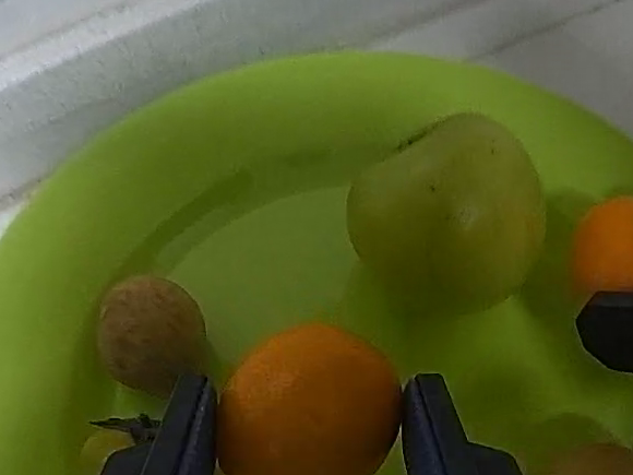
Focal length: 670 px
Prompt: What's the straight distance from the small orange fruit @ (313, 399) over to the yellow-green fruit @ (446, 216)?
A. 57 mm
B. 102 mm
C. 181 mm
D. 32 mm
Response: A

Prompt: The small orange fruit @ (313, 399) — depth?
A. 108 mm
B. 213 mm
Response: A

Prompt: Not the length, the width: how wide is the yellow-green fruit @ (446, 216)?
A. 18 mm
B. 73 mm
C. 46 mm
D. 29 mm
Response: C

